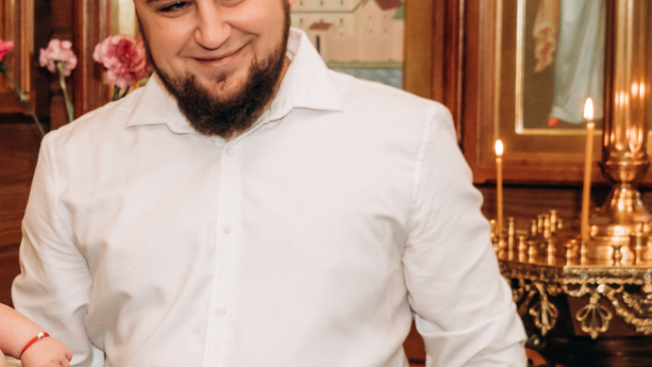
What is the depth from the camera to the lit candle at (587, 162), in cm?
266.6
